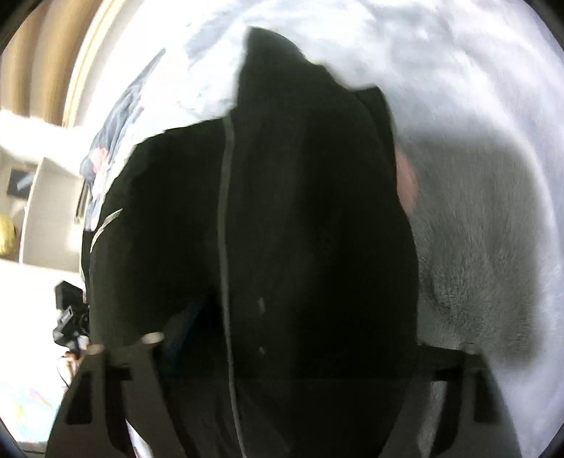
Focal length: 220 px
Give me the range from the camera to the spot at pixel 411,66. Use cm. 9.3
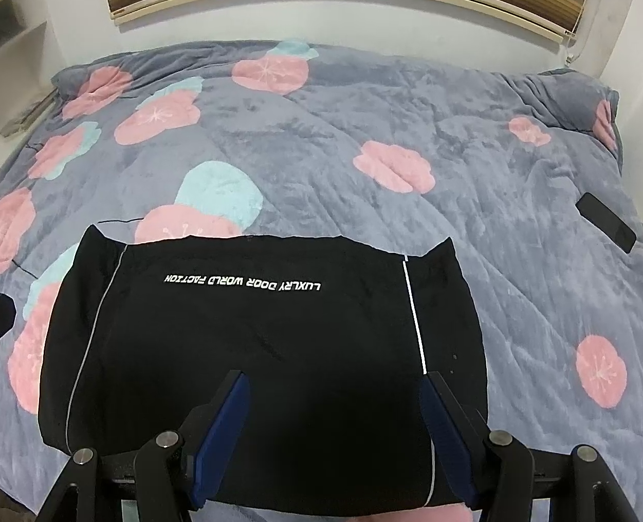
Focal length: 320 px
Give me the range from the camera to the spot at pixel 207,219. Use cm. 47.7
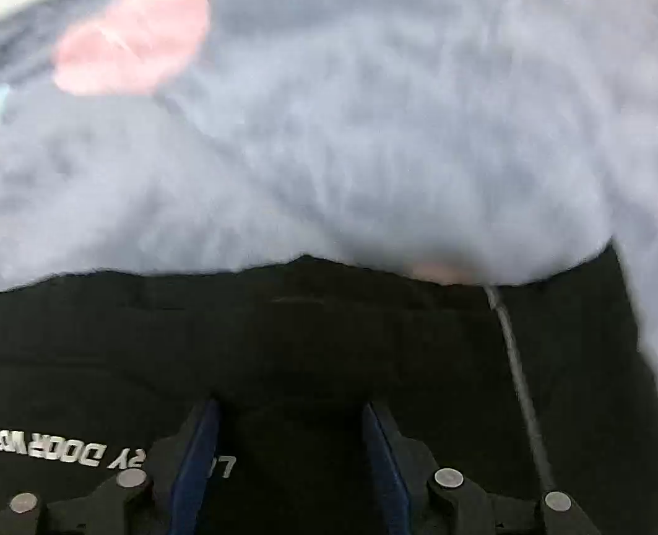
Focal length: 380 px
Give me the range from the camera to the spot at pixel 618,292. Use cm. 16.0
